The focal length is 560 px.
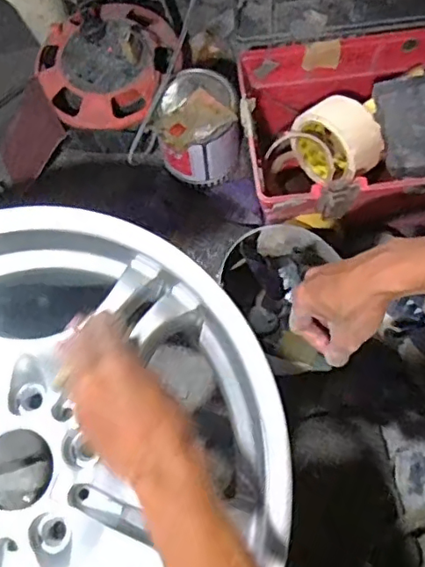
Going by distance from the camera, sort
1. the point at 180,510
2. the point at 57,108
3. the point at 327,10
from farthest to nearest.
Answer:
the point at 57,108 → the point at 327,10 → the point at 180,510

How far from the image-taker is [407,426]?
664 millimetres

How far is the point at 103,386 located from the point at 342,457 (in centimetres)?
35.3

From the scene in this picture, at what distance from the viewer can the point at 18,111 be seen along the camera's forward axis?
0.771 metres

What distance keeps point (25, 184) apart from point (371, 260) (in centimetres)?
50.4

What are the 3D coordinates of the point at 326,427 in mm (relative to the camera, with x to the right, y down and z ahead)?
(129, 163, 652)

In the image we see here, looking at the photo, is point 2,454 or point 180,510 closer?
point 180,510

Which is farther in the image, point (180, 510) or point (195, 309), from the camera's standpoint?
point (195, 309)

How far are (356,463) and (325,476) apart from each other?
3.7 cm

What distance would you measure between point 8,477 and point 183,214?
384 mm

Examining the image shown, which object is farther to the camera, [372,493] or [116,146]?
[116,146]

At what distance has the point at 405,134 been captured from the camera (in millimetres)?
618

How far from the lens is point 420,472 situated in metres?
0.646

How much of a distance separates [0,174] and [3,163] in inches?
0.63

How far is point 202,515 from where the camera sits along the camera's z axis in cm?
34.8

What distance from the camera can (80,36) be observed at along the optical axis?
0.705 meters

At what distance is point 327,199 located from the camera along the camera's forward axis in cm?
58.7

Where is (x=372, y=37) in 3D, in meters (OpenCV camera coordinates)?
(0.185, -0.284, 0.627)

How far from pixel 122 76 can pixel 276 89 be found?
0.199 metres

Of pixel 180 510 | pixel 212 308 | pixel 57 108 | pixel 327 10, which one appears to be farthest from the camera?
pixel 57 108

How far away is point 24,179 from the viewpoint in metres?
0.751

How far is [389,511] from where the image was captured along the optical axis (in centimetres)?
63.3

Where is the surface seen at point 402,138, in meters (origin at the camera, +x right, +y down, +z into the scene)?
(0.214, -0.163, 0.619)
